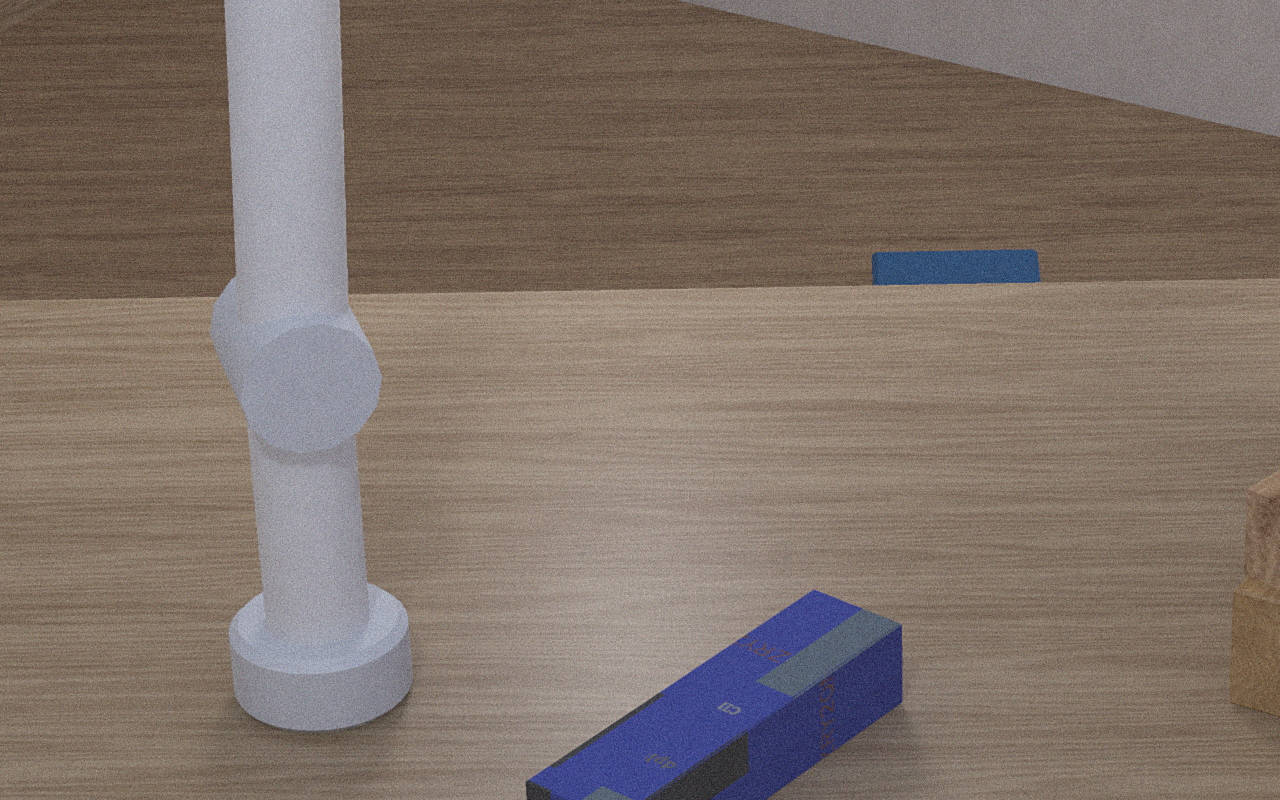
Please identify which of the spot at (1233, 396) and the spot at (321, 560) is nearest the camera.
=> the spot at (321, 560)
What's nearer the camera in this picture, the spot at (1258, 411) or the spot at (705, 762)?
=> the spot at (705, 762)
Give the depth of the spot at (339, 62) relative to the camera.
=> 1.56 meters
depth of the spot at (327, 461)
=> 1.62 meters
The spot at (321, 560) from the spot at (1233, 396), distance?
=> 0.48 meters
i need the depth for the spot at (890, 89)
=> 4.47 meters
